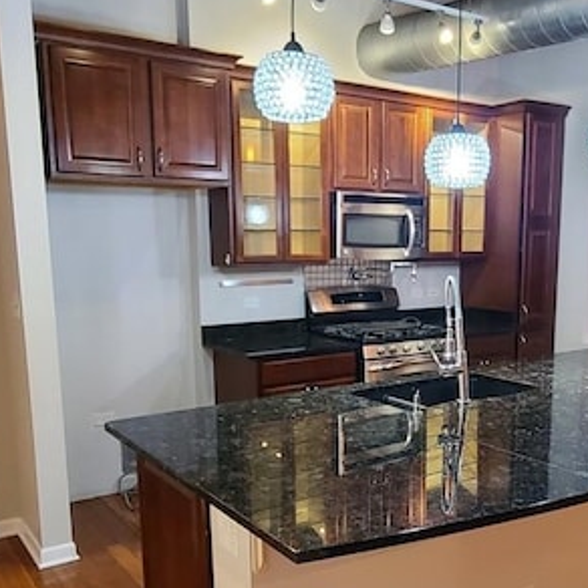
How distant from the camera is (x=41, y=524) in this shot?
3398 mm

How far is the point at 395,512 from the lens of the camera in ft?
5.17

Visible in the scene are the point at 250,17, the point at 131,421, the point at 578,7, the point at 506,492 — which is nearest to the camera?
the point at 506,492

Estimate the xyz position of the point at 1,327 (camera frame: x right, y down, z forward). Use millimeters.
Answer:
(-1409, 182, 3704)

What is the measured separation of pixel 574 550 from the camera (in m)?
2.52

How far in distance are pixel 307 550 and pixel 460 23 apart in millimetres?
3319

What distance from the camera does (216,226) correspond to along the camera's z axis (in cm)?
432

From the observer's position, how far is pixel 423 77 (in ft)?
18.0

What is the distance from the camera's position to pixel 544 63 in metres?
5.32

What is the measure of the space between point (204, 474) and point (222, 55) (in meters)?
2.79

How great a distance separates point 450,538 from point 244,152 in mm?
2746

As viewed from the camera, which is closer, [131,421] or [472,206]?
[131,421]

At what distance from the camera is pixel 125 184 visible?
389 cm

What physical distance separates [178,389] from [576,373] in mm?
2404

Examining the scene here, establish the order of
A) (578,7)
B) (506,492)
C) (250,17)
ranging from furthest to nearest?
(250,17)
(578,7)
(506,492)

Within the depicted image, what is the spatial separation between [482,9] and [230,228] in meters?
1.97

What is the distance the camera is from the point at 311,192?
4.51 meters

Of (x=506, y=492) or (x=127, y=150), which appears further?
(x=127, y=150)

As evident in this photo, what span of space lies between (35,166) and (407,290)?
110 inches

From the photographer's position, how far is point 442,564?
2.13 meters

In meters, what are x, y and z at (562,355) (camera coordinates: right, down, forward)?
(1.41, 0.32, 3.55)

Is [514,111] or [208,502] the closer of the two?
[208,502]

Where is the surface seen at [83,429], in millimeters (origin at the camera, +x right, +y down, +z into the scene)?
(-1181, 794, 4200)
